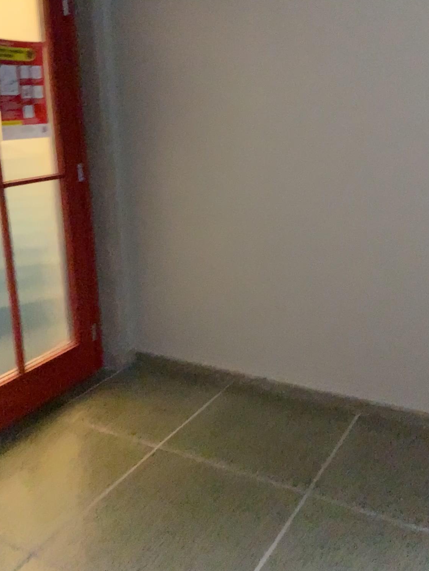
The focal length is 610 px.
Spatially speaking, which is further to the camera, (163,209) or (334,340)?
(163,209)

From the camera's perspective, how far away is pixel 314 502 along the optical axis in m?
2.22

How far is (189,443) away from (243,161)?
1.31 metres

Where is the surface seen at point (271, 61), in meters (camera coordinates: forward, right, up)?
(2.65, 0.25, 0.99)

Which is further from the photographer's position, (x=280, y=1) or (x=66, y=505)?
(x=280, y=1)

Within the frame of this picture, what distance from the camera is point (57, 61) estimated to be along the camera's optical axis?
2.83m

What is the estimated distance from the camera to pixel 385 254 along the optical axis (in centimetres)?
264

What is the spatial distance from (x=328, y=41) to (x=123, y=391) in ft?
6.35

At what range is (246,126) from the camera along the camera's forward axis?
2.80 meters

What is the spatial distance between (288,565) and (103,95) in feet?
7.54

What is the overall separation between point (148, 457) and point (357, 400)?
1.03 metres

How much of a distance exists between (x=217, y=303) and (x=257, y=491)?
1092mm

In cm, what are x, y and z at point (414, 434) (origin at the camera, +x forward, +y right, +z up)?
(264, 86, -64)

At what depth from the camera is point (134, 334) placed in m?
3.50

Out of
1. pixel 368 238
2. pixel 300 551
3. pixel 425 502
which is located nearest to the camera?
pixel 300 551

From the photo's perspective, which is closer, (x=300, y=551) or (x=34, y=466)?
(x=300, y=551)

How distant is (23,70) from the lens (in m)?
2.62

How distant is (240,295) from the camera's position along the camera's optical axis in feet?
10.0

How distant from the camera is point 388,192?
256 cm

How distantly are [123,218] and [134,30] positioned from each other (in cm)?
97

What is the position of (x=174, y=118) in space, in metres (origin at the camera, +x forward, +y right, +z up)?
(2.98, -0.20, 0.83)

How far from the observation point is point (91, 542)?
2.06 metres

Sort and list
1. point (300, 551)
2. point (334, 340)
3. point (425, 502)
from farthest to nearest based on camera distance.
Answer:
point (334, 340) > point (425, 502) > point (300, 551)
